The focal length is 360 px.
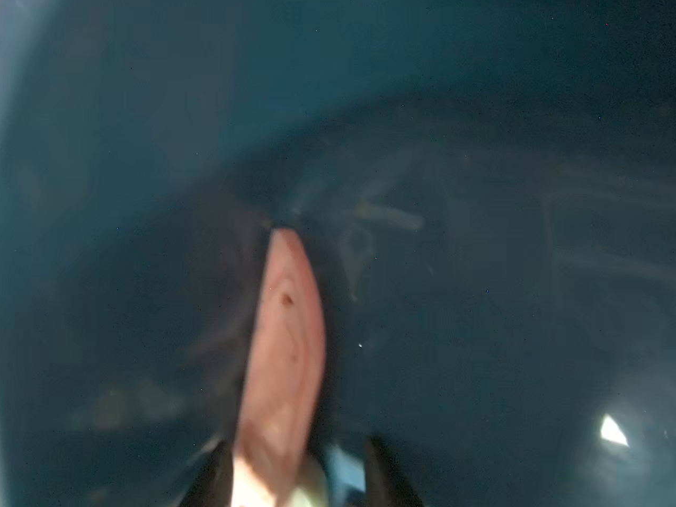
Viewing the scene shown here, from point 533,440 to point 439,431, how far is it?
21mm

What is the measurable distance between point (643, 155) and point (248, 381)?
0.322ft

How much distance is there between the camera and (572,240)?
0.07 m

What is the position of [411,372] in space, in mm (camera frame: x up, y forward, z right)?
(-28, 93, 18)

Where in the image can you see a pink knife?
(285, 325)

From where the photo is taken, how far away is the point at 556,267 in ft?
0.25

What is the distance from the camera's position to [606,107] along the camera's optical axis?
0.219 ft

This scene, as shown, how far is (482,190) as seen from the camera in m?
0.08

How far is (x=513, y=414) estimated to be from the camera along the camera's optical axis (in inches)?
3.39

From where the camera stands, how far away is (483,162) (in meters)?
0.08

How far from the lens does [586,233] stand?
2.89 inches

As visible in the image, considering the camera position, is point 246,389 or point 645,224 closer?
point 645,224

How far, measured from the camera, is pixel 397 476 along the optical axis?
8.0 cm

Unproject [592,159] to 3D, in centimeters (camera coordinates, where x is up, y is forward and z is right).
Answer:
(1.6, 7.0, 4.6)

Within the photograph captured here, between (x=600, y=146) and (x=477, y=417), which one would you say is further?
(x=477, y=417)

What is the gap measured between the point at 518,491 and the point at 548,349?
1.38 inches

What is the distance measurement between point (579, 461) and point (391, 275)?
0.06 m
